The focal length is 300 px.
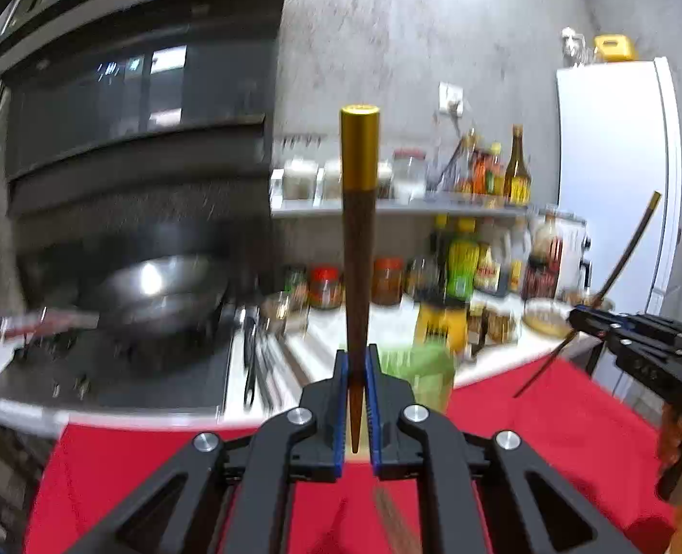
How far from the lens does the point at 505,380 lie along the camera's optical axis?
0.47m

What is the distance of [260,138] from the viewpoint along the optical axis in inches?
25.59

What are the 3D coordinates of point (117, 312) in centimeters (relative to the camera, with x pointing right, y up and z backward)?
(-51.5, -7.7, -53.9)

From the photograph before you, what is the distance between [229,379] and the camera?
503 millimetres

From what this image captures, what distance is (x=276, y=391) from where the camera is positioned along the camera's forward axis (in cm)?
47.5

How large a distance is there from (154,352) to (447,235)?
82.5cm

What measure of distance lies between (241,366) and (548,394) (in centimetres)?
59.2

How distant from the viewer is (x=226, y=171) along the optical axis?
65.3cm

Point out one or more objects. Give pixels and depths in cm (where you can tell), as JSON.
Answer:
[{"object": "gold cap", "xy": [360, 151], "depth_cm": 5.3}, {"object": "white fridge", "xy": [614, 179]}, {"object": "black stove", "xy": [113, 376], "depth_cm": 44.3}, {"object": "red cloth", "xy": [546, 423], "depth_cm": 35.2}, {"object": "wok", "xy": [160, 294], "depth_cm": 63.6}]

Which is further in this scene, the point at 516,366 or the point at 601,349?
the point at 601,349

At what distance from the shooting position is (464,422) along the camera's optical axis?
1.280 ft

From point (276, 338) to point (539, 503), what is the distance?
64.3 centimetres

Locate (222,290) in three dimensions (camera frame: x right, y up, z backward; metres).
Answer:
(-0.223, -0.025, -0.531)

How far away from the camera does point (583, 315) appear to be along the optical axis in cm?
18.2

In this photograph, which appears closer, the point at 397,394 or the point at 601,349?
the point at 397,394

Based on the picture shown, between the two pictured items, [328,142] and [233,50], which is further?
[328,142]

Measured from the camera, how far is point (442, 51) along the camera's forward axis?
0.69 metres

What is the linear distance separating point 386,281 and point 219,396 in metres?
0.51
